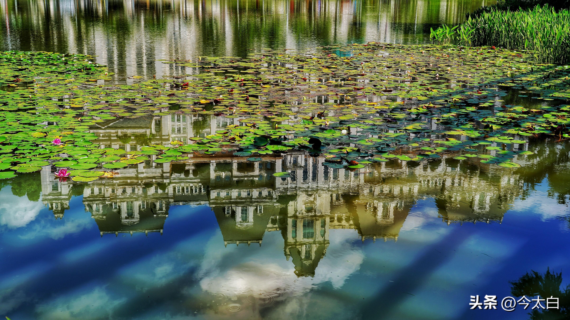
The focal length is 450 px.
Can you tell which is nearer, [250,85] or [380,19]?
[250,85]

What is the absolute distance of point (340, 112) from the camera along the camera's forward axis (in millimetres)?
7992

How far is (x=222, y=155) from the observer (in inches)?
221

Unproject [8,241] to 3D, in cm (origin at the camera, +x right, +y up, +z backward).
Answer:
(-235, -70, -380)

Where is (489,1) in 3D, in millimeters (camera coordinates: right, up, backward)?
(25824, 20113, -56500)

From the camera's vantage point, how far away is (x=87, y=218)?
4203 millimetres

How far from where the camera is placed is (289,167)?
17.5 ft

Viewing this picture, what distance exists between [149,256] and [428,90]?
314 inches

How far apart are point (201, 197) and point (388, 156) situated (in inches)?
98.9

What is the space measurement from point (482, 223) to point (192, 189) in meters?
2.90

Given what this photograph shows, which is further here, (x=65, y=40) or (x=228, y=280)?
(x=65, y=40)

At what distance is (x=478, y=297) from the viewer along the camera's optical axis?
3199mm

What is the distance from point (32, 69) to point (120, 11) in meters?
28.8

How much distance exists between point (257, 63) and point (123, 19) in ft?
66.2

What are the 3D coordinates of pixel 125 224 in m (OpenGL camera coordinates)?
(-1.45, -0.59, -4.06)

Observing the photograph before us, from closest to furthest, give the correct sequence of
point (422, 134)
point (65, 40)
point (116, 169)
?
point (116, 169), point (422, 134), point (65, 40)

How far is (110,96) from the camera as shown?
28.3 ft

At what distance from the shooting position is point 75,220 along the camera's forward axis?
4.19 metres

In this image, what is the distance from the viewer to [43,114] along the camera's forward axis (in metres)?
7.14

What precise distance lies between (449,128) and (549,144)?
1380 millimetres

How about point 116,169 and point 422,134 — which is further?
point 422,134

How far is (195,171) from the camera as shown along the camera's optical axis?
17.2 ft

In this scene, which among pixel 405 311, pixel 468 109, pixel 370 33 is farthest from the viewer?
pixel 370 33
